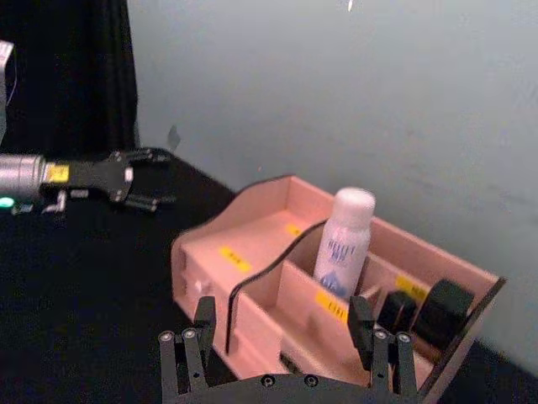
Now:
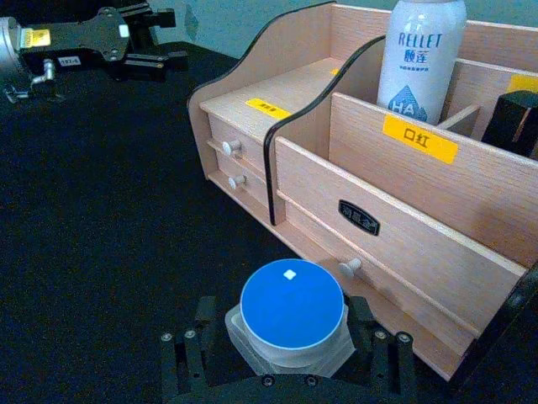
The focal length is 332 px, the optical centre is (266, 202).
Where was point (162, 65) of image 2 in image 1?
[155, 208]
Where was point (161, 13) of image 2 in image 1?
[160, 161]
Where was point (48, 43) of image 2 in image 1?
[66, 179]
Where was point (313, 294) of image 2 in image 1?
out of view
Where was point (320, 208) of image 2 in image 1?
[266, 353]
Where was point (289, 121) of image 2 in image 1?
[250, 281]
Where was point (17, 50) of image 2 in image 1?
[39, 184]
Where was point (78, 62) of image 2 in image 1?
[86, 194]
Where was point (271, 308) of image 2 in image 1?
out of view
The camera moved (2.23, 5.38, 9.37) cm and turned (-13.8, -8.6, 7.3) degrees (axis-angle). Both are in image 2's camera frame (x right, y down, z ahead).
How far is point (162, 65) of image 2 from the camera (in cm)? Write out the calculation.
In image 1: (155, 208)
Lens distortion: small
Without the rotation = (155, 208) rotated by (13.8, 8.6, -7.3) degrees = (203, 139)
Parallax in y = 139 - 65 = 74 px
Pixels from centre = 139 - 202 = -63 px
Depth = (focal length · move down - pixels from centre · move ahead) / parallax = (332 · 5.38 - (-63) · 9.37) / 74 = (1786.16 - (-590.31)) / 74 = 2376.47 / 74 = 32.1 cm
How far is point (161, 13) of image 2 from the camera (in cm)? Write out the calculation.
In image 1: (160, 161)
Lens distortion: small
Without the rotation = (160, 161) rotated by (13.8, 8.6, -7.3) degrees = (199, 90)
Parallax in y = 90 - 13 = 77 px
Pixels from centre = 90 - 202 = -112 px
Depth = (focal length · move down - pixels from centre · move ahead) / parallax = (332 · 5.38 - (-112) · 9.37) / 77 = (1786.16 - (-1049.44)) / 77 = 2835.6 / 77 = 36.8 cm
